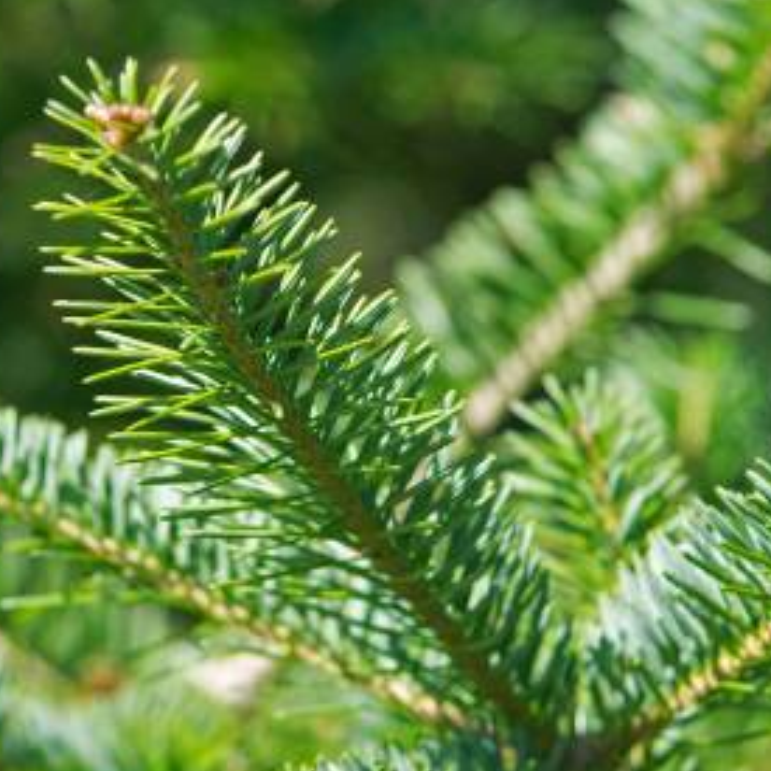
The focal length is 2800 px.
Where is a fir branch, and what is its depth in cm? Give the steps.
Position in the image: (295, 399)
Edge pixels: (71, 107), (548, 724)
Apparent span = √((548 - 71)² + (724 - 107)²) = 780 px
Actual span ≈ 12.5 cm
Depth = focal length · actual span / apparent span = 2800 · 12.5 / 780 = 44.9 cm
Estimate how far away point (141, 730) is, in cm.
55.4
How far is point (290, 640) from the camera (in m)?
0.50
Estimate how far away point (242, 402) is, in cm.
43.9
